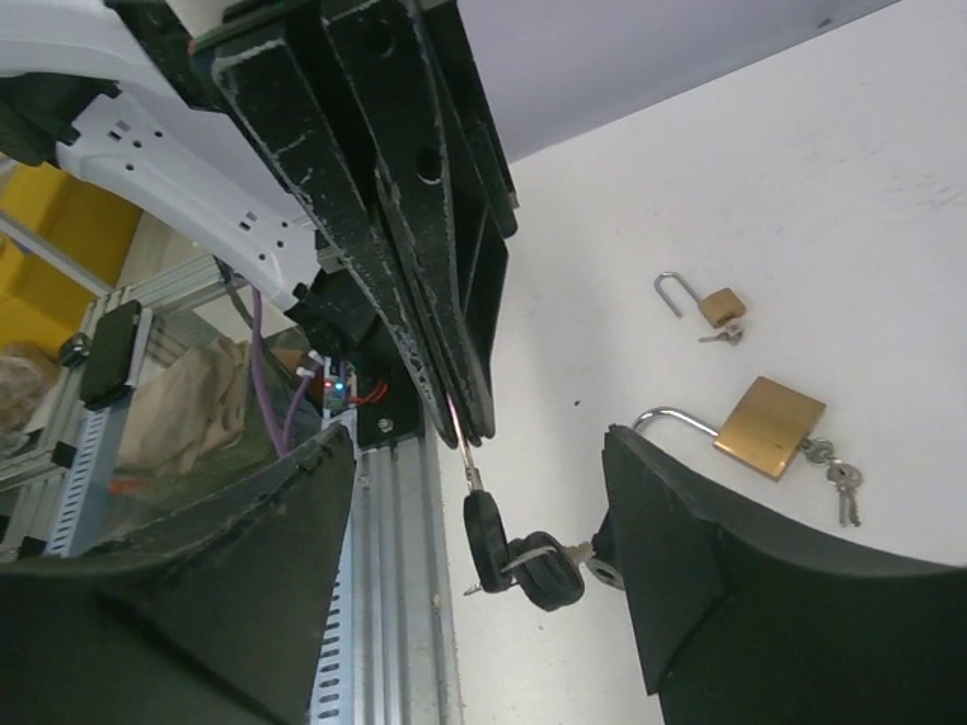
Question: Along the tool's pointing axis, how far past the tip is the key at 843,476?
a) 5 centimeters
b) 24 centimeters
c) 11 centimeters
Answer: c

Question: Tell me the sideways distance I'd have to cover to line up with the key at 843,476.
a) left: 24 centimeters
b) right: 24 centimeters
Answer: b

Question: Which way is the padlock at 774,419 from the gripper, left or right?
a) right
b) left
Answer: a

